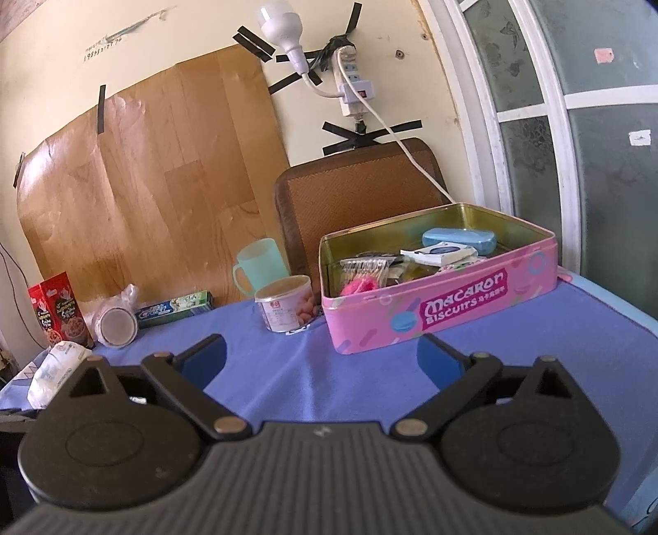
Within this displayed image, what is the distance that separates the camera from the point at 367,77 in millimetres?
571

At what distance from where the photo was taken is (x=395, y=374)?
10.84 inches

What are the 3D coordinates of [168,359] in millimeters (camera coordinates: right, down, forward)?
(-49, 30, 87)

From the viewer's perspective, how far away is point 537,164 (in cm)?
46.6

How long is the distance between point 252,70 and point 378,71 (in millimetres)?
273

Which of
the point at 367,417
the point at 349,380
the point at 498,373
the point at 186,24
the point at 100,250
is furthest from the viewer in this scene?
the point at 100,250

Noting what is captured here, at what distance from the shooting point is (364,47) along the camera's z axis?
1.803 feet

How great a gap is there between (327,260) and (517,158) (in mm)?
457

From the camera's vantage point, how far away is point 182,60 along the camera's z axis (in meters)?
0.51

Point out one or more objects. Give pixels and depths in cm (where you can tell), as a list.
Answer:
- blue case (458, 238): 47.2 cm
- pink Macaron biscuit tin (460, 304): 30.5 cm
- white soft tissue pack (51, 370)

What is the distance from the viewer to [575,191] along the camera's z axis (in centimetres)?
34.4

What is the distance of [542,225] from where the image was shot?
0.51 meters

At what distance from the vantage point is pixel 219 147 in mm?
576

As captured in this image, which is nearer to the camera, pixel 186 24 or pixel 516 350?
pixel 516 350

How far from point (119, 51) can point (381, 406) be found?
86.5cm

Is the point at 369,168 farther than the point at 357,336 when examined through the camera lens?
Yes

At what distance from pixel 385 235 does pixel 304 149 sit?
0.790 feet

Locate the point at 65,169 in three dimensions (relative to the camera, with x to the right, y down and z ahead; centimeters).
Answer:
(-63.2, -23.9, 53.2)
